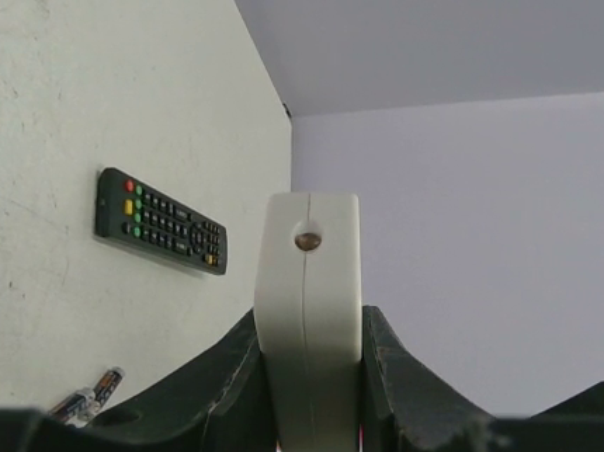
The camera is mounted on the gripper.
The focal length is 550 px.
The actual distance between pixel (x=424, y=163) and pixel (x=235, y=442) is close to 90 cm.
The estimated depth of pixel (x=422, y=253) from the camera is 89 cm.
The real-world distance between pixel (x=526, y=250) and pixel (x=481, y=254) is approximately 7 cm.
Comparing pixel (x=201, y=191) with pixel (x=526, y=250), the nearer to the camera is pixel (x=201, y=191).
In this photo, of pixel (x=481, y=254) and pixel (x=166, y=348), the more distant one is pixel (x=481, y=254).
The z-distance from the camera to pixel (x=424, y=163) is 94 cm.
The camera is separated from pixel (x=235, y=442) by 8 cm.
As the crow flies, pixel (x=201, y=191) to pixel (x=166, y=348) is 17 cm.
